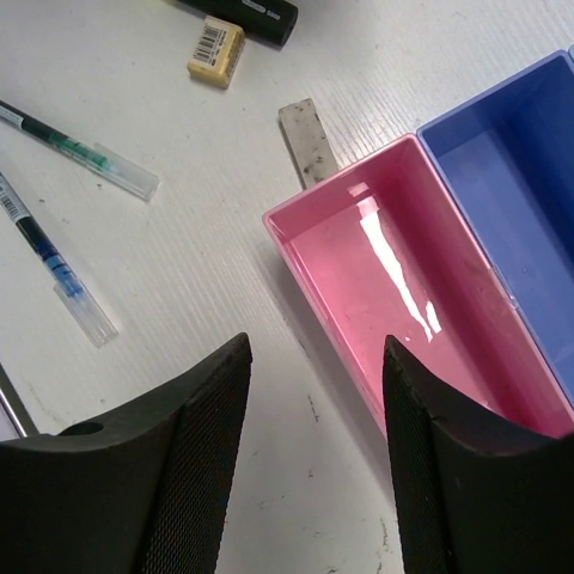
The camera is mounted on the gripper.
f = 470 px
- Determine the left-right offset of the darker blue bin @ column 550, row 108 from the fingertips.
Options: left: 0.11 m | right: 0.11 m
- right: 0.11 m
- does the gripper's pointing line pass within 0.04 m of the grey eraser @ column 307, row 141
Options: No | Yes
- Yes
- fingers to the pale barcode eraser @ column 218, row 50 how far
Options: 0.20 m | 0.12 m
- 0.20 m
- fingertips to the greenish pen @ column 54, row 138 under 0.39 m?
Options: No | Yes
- Yes
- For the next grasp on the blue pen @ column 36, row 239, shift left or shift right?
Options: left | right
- left
